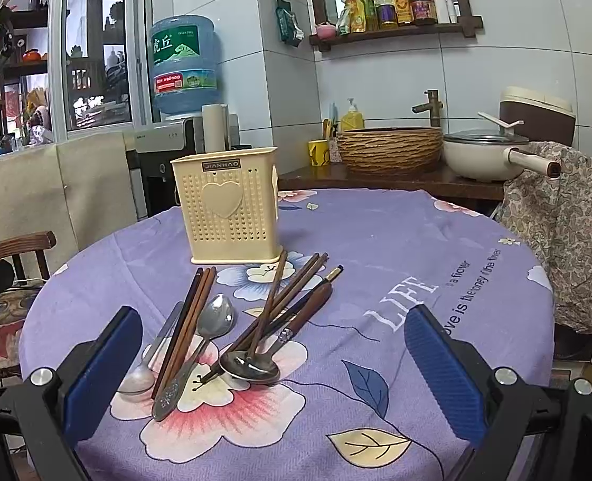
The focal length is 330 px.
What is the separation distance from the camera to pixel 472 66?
1.018m

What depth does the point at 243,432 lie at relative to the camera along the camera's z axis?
0.187 m

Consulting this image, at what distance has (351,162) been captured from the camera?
1.044 m

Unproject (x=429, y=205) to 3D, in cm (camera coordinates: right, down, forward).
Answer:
(26.5, -6.5, 60.4)

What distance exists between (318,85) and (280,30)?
35.7 cm

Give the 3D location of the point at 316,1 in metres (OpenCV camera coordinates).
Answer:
(0.115, -1.093, 1.202)

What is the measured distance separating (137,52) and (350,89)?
0.962 m

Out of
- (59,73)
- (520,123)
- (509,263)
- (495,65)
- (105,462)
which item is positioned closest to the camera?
(105,462)

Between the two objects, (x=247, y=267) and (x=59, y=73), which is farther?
(x=59, y=73)

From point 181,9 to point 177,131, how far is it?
71.9 centimetres

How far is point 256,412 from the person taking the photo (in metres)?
0.206

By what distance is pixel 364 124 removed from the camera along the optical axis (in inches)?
53.03

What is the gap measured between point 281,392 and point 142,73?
1400 mm

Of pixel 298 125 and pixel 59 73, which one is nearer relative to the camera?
pixel 59 73

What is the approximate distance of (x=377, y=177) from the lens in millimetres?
990

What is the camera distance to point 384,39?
115.9 centimetres

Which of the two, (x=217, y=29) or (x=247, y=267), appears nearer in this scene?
(x=247, y=267)

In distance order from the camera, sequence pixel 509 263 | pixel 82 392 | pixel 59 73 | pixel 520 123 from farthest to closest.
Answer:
pixel 59 73 > pixel 520 123 > pixel 509 263 > pixel 82 392

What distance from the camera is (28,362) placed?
0.233 meters

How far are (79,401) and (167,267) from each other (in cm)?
42.1

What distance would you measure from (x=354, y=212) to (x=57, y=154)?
1013mm

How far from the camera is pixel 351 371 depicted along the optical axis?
0.763ft

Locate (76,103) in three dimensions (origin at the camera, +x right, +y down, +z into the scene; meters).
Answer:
(-0.857, -0.524, 0.977)
